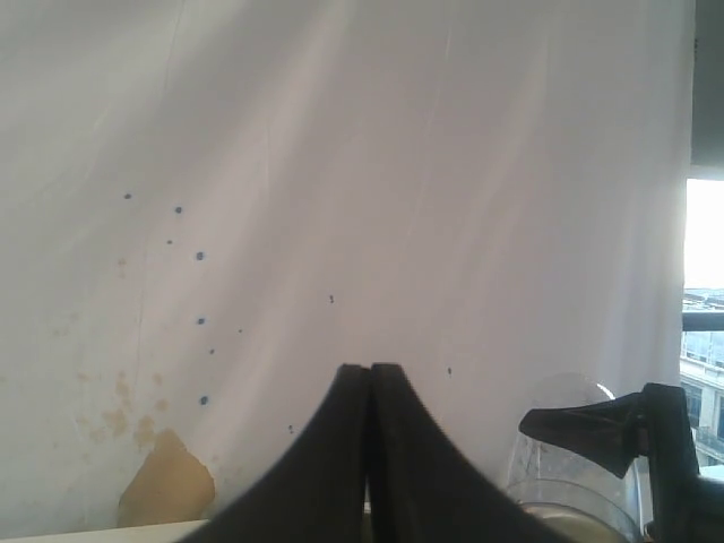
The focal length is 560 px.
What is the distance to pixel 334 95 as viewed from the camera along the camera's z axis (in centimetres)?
74.0

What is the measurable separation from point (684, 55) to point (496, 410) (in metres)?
0.64

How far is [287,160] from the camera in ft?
2.41

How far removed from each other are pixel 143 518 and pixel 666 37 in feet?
3.40

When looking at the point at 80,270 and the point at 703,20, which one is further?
the point at 703,20

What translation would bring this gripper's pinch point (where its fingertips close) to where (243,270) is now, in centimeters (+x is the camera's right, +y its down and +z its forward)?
(-15.6, 0.0, 61.9)

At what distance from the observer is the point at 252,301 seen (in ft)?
2.45

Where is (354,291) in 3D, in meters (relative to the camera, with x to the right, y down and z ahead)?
(-0.008, 0.062, 0.774)

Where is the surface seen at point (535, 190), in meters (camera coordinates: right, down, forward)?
(0.265, -0.085, 0.843)

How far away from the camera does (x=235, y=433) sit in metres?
0.76

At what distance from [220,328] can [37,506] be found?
30.3cm

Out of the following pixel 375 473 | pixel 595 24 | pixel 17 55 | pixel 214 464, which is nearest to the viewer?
pixel 375 473

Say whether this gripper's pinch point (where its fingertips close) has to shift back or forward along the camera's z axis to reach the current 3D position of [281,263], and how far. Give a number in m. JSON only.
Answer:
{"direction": "forward", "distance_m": 0.628}

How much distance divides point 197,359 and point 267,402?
11.1 cm

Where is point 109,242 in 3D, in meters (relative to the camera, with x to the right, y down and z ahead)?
(-0.308, -0.006, 0.688)

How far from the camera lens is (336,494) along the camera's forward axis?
0.227 feet

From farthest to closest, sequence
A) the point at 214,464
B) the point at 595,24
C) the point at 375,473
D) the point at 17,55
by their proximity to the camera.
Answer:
1. the point at 595,24
2. the point at 214,464
3. the point at 17,55
4. the point at 375,473

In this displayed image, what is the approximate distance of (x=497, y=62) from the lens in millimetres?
801

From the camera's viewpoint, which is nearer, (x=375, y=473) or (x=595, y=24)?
(x=375, y=473)

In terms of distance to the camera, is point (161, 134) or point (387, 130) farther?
point (387, 130)

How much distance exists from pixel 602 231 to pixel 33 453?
85.3 centimetres

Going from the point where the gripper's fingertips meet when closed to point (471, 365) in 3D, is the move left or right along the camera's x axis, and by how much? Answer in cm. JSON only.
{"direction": "right", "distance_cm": 16.2}

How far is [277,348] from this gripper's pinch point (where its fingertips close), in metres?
0.66

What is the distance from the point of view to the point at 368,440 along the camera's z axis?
9.5 centimetres

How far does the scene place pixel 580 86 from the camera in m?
0.84

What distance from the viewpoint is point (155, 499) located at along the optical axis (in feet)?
2.41

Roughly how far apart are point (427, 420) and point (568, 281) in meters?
0.84
